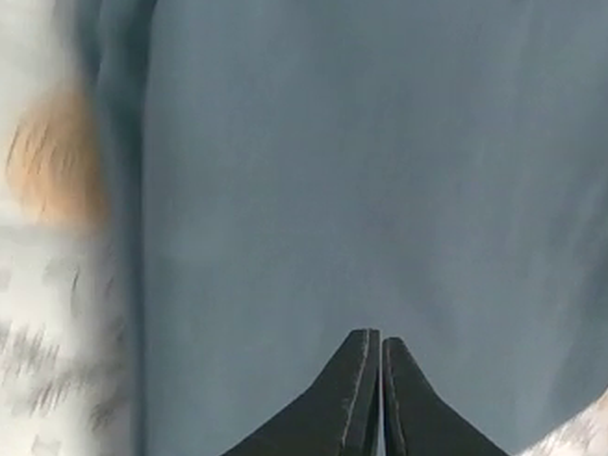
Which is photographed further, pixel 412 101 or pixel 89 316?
pixel 412 101

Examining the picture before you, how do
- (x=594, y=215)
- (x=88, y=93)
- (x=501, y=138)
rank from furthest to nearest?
1. (x=594, y=215)
2. (x=501, y=138)
3. (x=88, y=93)

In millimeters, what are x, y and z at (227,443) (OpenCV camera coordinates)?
(-23, 64, 217)

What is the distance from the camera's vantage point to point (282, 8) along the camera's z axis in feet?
0.625

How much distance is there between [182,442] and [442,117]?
0.129m

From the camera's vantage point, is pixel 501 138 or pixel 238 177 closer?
pixel 238 177

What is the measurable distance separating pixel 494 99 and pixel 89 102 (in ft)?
0.436

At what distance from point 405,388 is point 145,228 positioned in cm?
10.1

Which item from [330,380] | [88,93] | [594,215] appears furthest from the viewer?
[594,215]

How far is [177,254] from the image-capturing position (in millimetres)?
192

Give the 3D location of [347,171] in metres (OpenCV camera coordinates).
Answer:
(0.013, -0.017, 0.218)

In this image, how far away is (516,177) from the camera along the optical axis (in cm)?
26.4

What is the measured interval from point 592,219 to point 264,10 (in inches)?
6.95

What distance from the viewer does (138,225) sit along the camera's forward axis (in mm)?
194

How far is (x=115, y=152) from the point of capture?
7.46 inches

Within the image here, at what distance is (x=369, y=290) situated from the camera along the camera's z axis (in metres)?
0.235

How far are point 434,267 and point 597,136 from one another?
0.308 ft

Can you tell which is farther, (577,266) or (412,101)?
(577,266)

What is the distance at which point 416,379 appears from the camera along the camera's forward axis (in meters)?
0.113

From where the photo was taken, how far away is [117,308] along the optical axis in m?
0.210

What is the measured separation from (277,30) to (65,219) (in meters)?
0.073

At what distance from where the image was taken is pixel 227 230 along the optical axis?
198mm

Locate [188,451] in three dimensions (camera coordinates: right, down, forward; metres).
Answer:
(-0.033, 0.065, 0.212)
